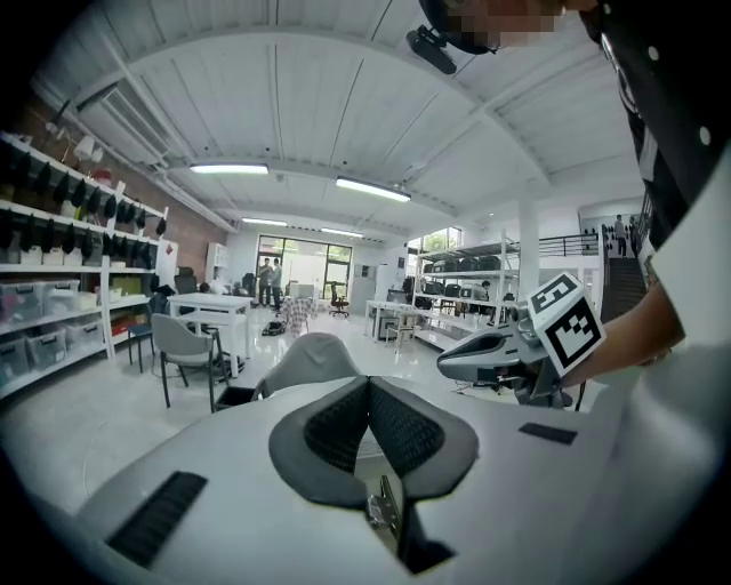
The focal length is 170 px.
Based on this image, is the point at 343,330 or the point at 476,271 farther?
the point at 343,330

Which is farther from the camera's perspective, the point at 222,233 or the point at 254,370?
the point at 222,233

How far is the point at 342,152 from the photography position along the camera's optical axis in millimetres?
1660

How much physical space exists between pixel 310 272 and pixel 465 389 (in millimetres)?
3592

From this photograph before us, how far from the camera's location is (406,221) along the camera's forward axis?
345.0 centimetres

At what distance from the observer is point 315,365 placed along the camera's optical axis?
737mm

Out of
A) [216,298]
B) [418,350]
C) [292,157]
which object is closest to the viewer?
[216,298]

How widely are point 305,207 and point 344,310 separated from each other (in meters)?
2.525

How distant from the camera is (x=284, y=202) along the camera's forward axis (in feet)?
9.625

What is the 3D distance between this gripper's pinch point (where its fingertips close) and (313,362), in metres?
0.723

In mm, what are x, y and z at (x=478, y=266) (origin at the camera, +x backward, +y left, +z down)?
(-1861, -1405, -274)

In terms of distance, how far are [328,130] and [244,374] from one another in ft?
8.052

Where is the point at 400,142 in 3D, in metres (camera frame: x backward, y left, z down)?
(-1.440, -0.394, -1.513)

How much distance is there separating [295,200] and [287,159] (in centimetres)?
113.0

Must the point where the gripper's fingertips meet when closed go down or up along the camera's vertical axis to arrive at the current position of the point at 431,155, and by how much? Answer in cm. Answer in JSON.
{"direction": "up", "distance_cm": 151.8}

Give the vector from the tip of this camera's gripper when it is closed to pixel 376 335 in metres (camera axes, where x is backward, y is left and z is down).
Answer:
(-2.541, -0.217, 0.668)

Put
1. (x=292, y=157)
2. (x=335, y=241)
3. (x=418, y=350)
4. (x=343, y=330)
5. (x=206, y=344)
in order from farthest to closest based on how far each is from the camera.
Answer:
1. (x=335, y=241)
2. (x=343, y=330)
3. (x=418, y=350)
4. (x=292, y=157)
5. (x=206, y=344)

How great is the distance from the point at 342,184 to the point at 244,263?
296.1 centimetres

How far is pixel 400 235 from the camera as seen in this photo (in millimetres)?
3862

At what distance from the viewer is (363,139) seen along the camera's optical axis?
1.456 meters

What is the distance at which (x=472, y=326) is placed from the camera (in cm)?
190.7

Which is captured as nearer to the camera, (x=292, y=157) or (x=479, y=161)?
(x=479, y=161)

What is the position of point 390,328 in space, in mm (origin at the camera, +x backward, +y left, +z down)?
(-2404, -399, 556)

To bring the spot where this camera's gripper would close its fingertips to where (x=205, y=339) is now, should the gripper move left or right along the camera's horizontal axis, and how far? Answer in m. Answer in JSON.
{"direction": "left", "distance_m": 0.891}

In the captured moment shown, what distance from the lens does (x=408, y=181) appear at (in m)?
2.103

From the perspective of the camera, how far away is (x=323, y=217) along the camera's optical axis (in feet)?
10.834

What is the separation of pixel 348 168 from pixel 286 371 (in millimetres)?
2307
